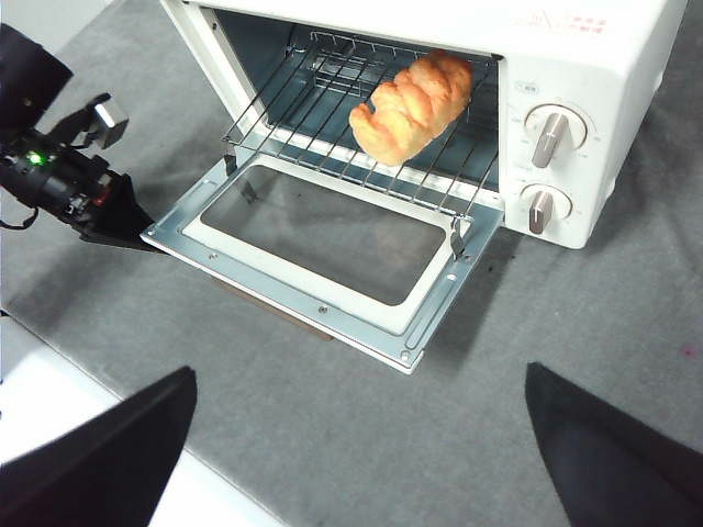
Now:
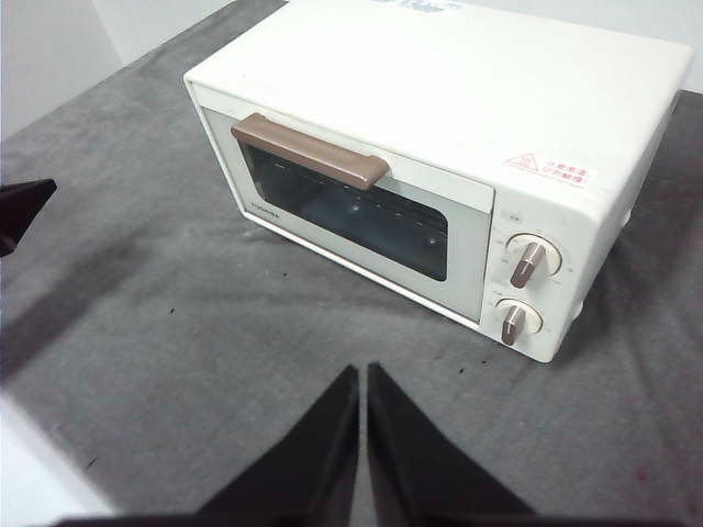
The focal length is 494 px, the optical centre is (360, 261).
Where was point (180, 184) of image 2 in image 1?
[182, 119]
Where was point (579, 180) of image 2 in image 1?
[599, 31]
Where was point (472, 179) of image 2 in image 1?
[479, 50]
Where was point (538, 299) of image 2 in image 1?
[565, 178]
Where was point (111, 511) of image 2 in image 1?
hidden
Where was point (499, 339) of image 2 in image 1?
[527, 231]
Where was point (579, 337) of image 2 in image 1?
[614, 219]
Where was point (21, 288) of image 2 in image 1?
[47, 243]
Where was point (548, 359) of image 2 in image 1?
[581, 245]
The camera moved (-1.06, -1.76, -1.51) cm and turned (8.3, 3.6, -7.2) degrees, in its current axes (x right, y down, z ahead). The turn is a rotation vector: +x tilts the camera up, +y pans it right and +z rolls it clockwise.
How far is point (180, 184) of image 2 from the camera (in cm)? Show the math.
Match in image 1: (182, 119)
Lens distortion: small
Without the rotation = (182, 119) rotated by (-8.3, -3.6, 7.2) degrees = (168, 169)
Parallax in y = 169 − 184 = -15 px
Pixels from centre = 169 − 261 = -92 px
Depth = (focal length × move down − pixels from centre × move ahead) / parallax = (494 × (-1.76) − (-92) × (-1.51)) / (-15) = (-869.44 − 138.92) / (-15) = -1008.36 / (-15) = 67.2 cm
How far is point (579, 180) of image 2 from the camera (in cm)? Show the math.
Match in image 1: (599, 31)
Lens distortion: small
Without the rotation = (599, 31) rotated by (-8.3, -3.6, 7.2) degrees = (572, 145)
Parallax in y = 145 − 180 = -35 px
Pixels from centre = 145 − 261 = -116 px
Depth = (focal length × move down − pixels from centre × move ahead) / parallax = (494 × (-1.76) − (-116) × (-1.51)) / (-35) = (-869.44 − 175.16) / (-35) = -1044.6 / (-35) = 29.8 cm
